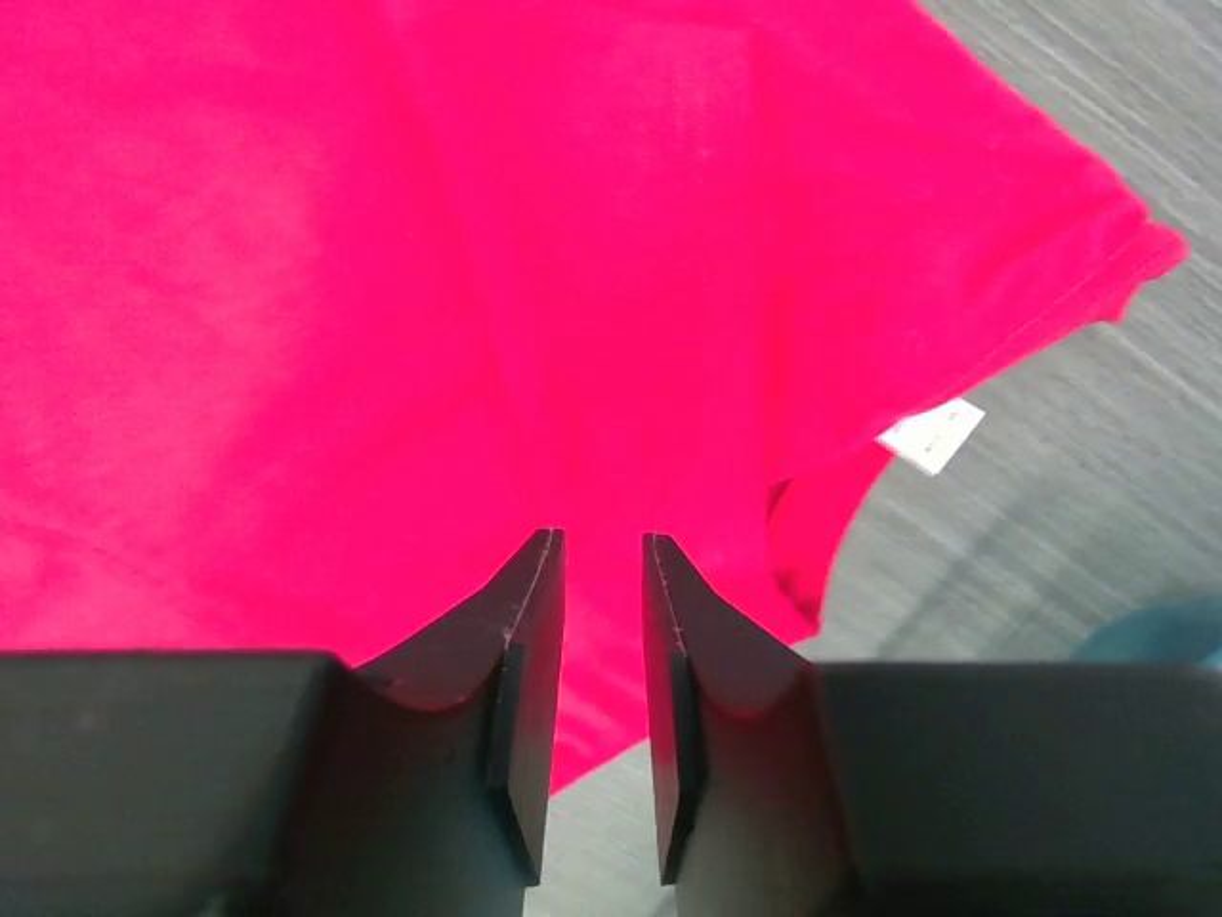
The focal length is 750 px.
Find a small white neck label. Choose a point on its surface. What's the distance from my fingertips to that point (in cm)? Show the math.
Where the fingertips would meet: pixel (599, 548), depth ~ 14.9 cm
Small white neck label: pixel (927, 438), depth ~ 23.7 cm
Forward = object depth - fingertip depth = 23.7 - 14.9 = 8.8 cm
Right of the fingertips ~ 10.2 cm
Down from the fingertips ~ -2.4 cm
Distance = sqrt(forward**2 + right**2 + down**2) = sqrt(8.8**2 + 10.2**2 + (-2.4)**2) = 13.7 cm
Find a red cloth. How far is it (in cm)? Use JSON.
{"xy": [388, 287], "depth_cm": 23.6}
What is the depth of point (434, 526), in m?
0.248
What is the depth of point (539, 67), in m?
0.224
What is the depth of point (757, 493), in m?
0.245
